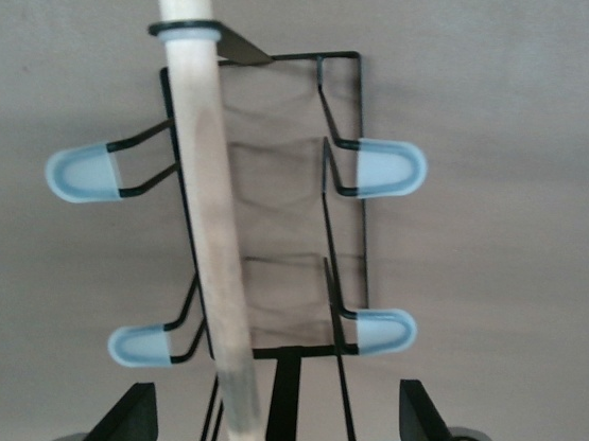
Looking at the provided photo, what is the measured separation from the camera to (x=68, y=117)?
0.958ft

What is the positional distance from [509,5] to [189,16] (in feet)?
0.777

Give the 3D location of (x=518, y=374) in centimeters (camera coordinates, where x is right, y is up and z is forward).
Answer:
(19.4, -13.4, 34.4)

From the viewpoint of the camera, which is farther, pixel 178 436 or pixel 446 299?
pixel 178 436

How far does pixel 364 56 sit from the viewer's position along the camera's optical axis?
0.886 ft

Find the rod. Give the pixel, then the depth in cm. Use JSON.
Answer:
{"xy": [212, 217], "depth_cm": 11.3}

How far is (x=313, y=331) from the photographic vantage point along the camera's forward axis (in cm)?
33.9

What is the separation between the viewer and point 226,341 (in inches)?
4.88

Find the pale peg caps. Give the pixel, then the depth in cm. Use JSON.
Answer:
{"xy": [387, 169], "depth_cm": 14.4}

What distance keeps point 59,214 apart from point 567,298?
40.2 centimetres

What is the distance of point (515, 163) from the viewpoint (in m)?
0.287

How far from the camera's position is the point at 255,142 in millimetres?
292

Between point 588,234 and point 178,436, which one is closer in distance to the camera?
point 588,234

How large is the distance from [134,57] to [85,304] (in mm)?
200

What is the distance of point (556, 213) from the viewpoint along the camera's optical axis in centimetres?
29.7

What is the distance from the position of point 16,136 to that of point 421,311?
331 millimetres

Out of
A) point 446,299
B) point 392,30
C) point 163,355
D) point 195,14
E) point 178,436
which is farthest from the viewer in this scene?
point 178,436

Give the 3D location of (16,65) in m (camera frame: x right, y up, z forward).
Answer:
(-0.187, 0.104, 0.283)

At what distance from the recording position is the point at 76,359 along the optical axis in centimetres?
36.0
